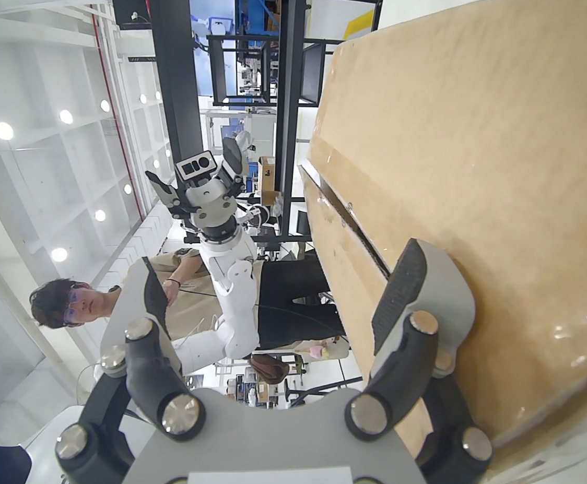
> What is the distance between the camera and point (353, 161)?
1) 36.4 cm 2) 17.3 cm
2) 17.3 cm
> Can you tell how far point (263, 481) is from the camera?
1) 11.3 cm 2) 5.2 cm
2) 5.2 cm
> How far does the camera sit from point (403, 66)?
1) 24.0 cm 2) 6.3 cm 3) 12.3 cm
3) 12.3 cm
> Which one is closer up, point (470, 114) or point (206, 163)?
1) point (206, 163) 2) point (470, 114)
2) point (470, 114)
> How far away from the viewer does point (542, 155) sit?
1) 6.3 cm 2) 3.7 cm
1) 6.3 cm
> camera to point (534, 186) distance pls
1) 6.6 cm 2) 17.1 cm 3) 10.6 cm 4) 4.1 cm
1) 6.6 cm
